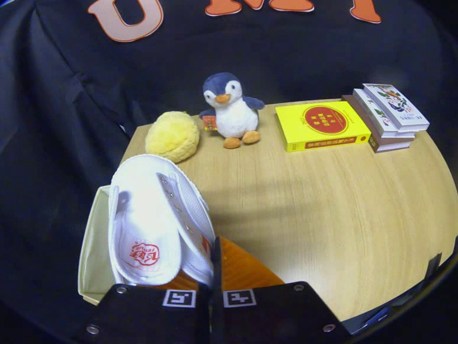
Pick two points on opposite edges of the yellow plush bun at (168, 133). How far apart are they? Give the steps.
Real span: about 13.8 cm
Opposite edges: (150, 127), (197, 144)
Span in pixels = sqrt((197 - 150)^2 + (144 - 127)^2) = 50 px
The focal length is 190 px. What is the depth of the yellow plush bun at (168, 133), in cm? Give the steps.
Distance = focal length * real span / span in pixels = 190 * 13.8 / 50 = 52.4 cm
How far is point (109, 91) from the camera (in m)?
0.802
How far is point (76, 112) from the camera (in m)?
0.753
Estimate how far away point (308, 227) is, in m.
0.340
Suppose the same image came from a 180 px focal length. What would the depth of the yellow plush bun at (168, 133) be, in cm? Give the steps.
Distance = focal length * real span / span in pixels = 180 * 13.8 / 50 = 49.7 cm
